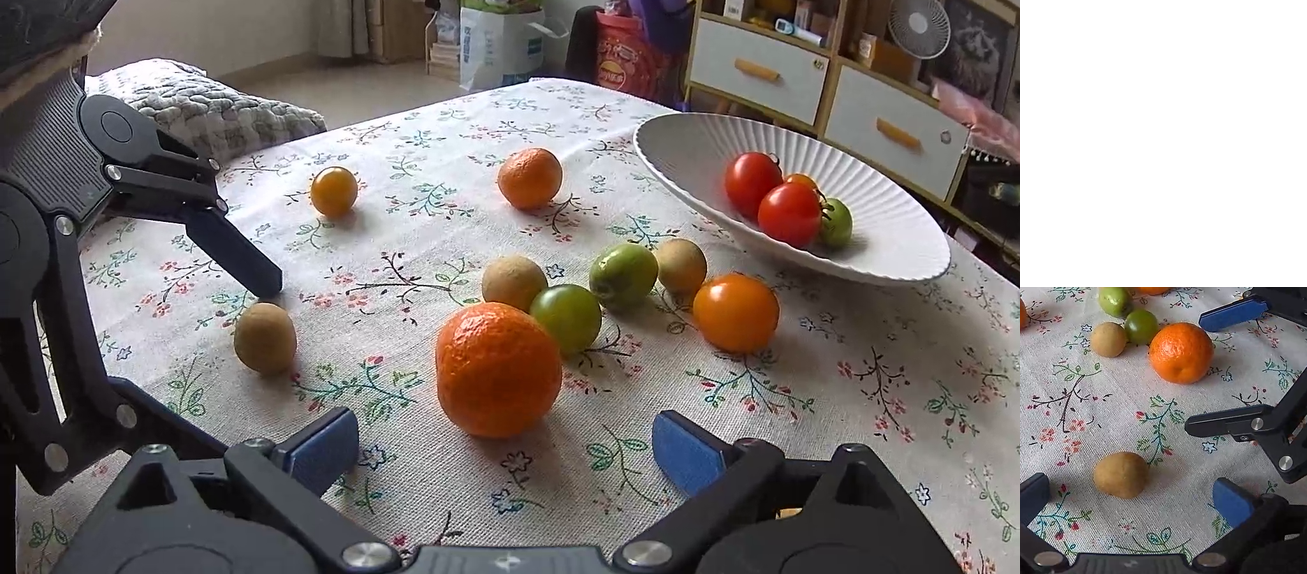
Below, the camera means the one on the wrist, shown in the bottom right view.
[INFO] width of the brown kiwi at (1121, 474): 2.9 centimetres.
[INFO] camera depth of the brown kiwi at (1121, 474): 13.2 centimetres.
